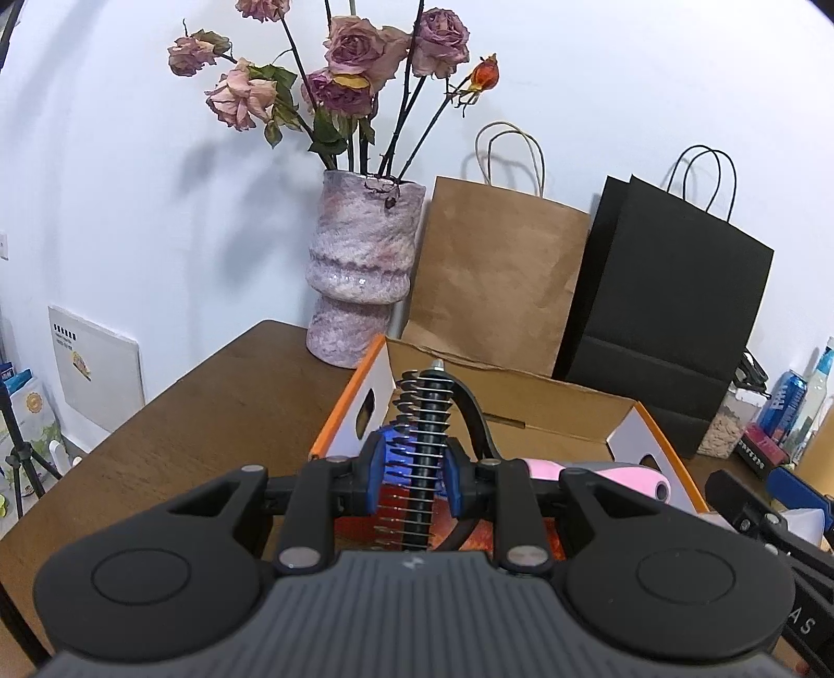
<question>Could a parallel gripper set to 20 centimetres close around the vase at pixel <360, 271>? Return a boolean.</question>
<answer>True</answer>
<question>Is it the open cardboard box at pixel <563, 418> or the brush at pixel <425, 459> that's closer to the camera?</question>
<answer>The brush is nearer.</answer>
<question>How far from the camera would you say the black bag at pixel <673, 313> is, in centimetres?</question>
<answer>About 40.1 centimetres from the camera.</answer>
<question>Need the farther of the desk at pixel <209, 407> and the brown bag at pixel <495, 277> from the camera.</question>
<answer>The brown bag.</answer>
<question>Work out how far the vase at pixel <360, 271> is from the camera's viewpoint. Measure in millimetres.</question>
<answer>Roughly 431 millimetres from the viewpoint.</answer>
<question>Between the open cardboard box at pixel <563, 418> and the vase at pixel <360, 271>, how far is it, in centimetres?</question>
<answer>approx 29.7 centimetres</answer>
